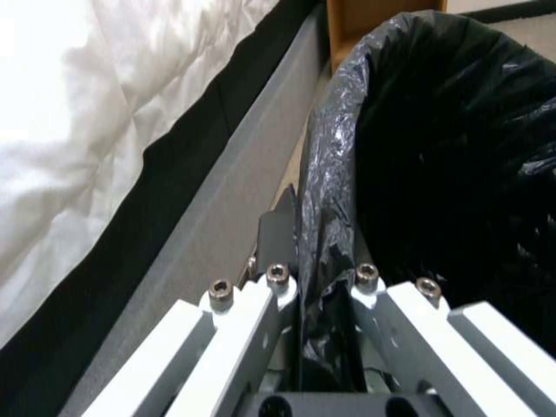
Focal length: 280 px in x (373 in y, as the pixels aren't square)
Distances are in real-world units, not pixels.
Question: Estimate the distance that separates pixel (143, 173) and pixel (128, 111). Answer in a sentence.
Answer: The straight-line distance between pixel (143, 173) and pixel (128, 111) is 89 millimeters.

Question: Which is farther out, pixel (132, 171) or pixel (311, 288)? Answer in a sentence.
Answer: Of pixel (132, 171) and pixel (311, 288), the one sitting further away is pixel (132, 171).

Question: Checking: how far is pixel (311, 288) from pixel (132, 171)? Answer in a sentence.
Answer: The straight-line distance between pixel (311, 288) and pixel (132, 171) is 293 millimeters.

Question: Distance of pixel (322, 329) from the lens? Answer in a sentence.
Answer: From the viewpoint of this photo, pixel (322, 329) is 89 millimeters away.

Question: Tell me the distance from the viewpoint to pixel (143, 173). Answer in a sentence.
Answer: The distance between the lens and pixel (143, 173) is 384 millimeters.

